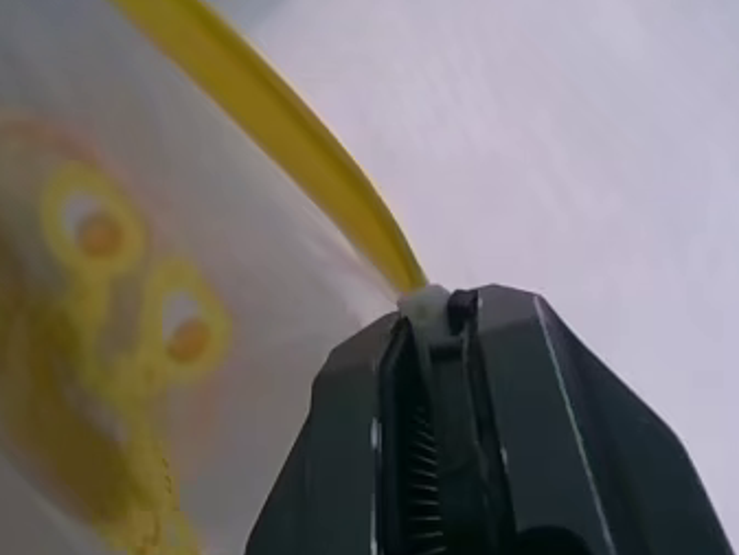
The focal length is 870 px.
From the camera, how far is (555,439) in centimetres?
6.8

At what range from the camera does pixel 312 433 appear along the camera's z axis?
0.261 ft

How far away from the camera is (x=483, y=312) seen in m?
0.084

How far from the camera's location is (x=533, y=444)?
0.224 feet

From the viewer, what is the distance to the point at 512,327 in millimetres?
80

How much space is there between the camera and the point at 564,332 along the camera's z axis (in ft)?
0.267

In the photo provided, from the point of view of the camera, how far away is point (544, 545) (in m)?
0.063

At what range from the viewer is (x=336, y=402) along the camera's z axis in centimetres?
8.1

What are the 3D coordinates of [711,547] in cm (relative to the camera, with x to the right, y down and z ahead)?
(2.5, 2.0, 6.3)

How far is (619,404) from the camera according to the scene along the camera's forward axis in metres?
0.072

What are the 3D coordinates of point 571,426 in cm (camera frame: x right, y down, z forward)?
(1.6, 1.2, 6.9)

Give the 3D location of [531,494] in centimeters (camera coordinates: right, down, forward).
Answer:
(1.2, 1.6, 6.5)
